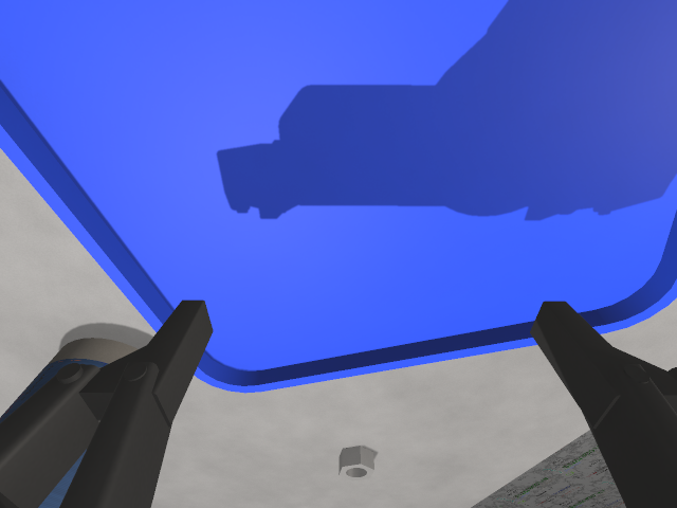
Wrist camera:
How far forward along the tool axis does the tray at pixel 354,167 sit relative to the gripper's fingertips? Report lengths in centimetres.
Roughly 5.5 centimetres.

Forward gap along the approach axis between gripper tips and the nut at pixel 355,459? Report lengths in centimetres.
About 5.3 centimetres along the axis.

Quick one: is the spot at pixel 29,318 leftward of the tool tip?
yep

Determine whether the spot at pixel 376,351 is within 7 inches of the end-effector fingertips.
yep

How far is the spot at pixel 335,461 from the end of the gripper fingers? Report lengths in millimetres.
Roughly 235 millimetres.

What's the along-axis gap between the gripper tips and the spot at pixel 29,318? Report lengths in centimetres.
6.1 centimetres more.

